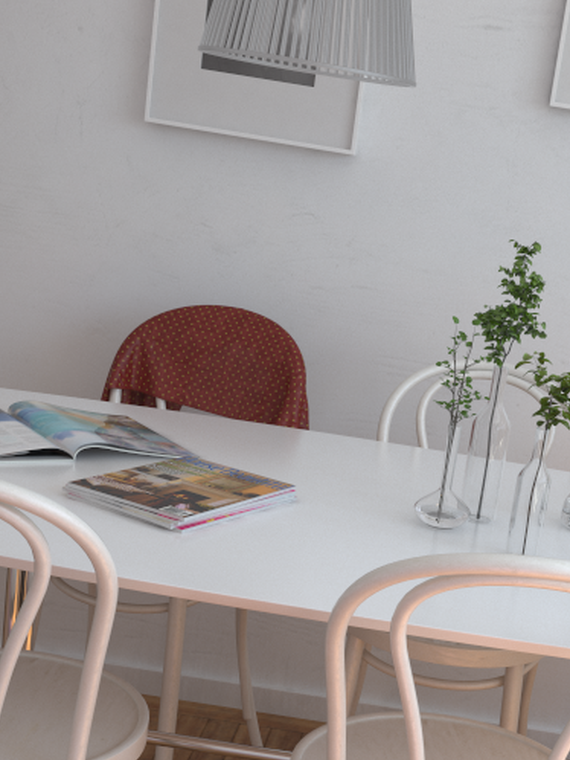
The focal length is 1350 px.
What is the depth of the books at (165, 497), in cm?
189.6
